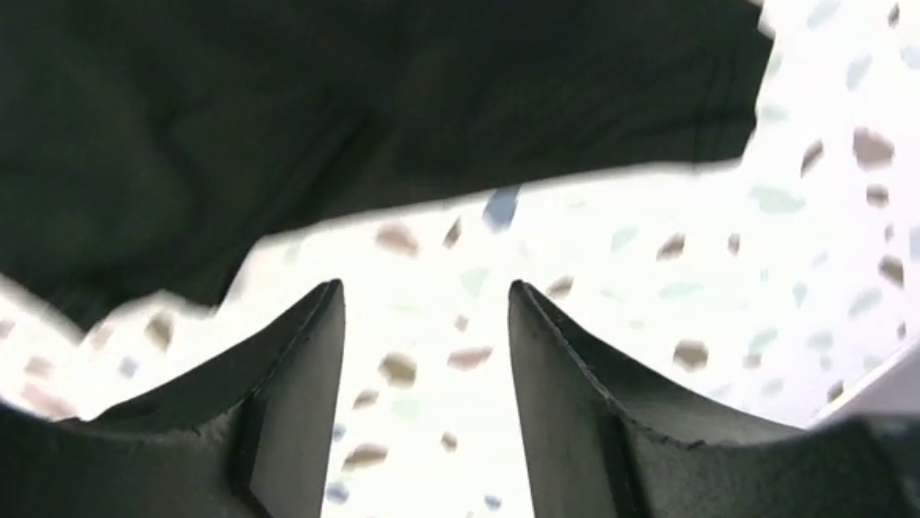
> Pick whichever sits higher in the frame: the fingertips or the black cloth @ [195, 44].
The black cloth @ [195, 44].
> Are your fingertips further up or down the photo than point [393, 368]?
Up.
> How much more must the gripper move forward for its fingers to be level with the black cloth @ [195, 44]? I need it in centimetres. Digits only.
9.4
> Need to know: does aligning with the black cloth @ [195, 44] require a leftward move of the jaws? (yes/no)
Yes.
